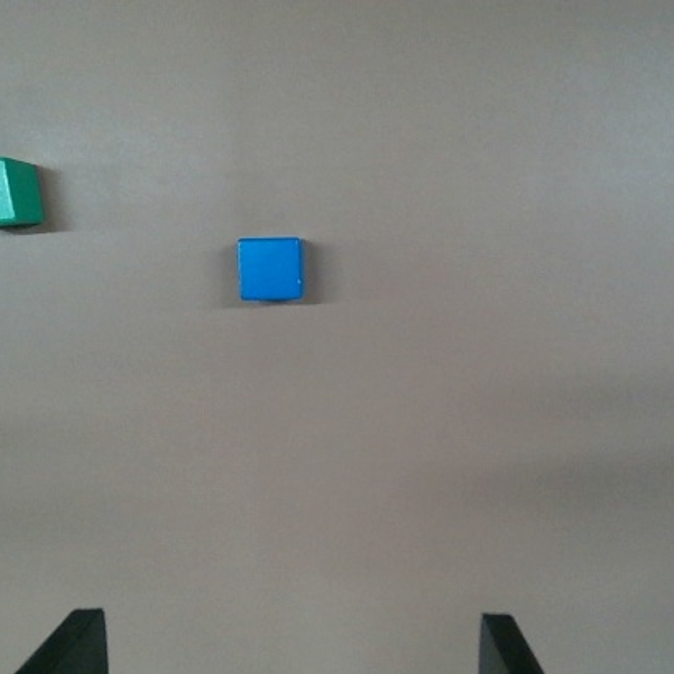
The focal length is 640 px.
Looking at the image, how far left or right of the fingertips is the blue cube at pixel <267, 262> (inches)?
1.8 in to the left
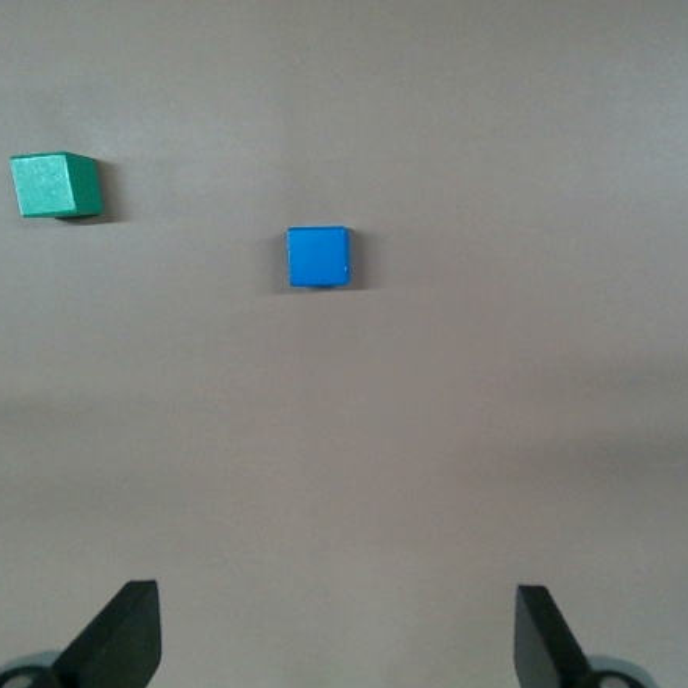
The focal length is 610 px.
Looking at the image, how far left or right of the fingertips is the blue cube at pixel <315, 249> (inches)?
1.7 in to the left
